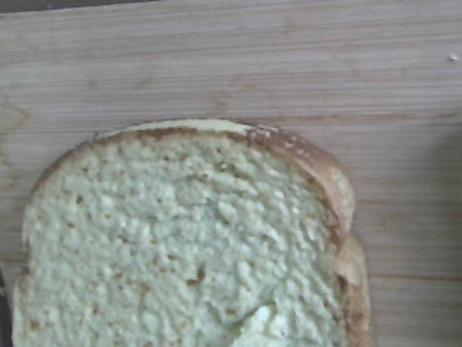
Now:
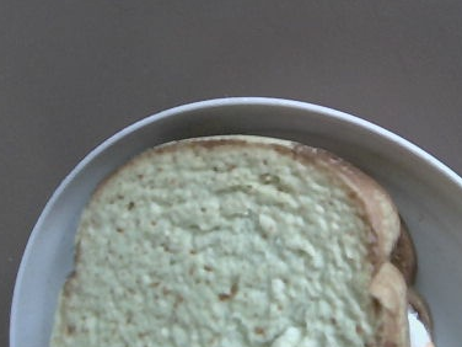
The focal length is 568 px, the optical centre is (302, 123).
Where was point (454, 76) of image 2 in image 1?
out of view
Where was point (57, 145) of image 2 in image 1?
out of view
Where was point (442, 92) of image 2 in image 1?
out of view
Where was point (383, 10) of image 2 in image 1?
out of view
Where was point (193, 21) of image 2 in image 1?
out of view
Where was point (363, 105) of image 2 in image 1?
out of view
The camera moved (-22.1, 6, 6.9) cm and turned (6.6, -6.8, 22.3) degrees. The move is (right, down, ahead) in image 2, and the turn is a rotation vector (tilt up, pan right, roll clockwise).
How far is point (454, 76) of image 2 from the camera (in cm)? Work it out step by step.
Match in image 1: out of view, so can't triangulate
Depth by eye ≈ 18.5 cm
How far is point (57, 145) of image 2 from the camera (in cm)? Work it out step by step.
Match in image 1: out of view, so can't triangulate
Depth by eye ≈ 23.5 cm
